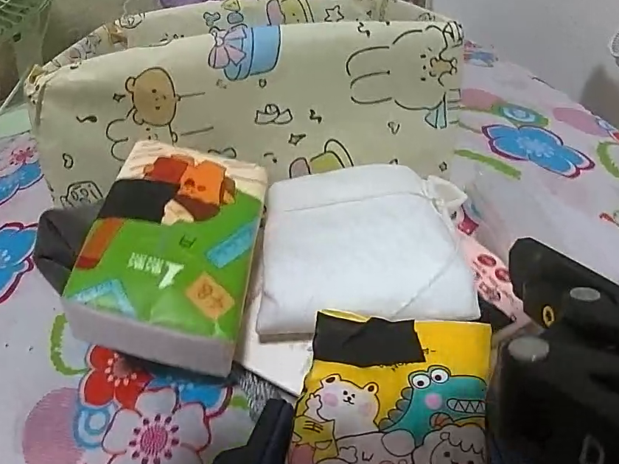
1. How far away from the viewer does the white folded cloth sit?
0.150 metres
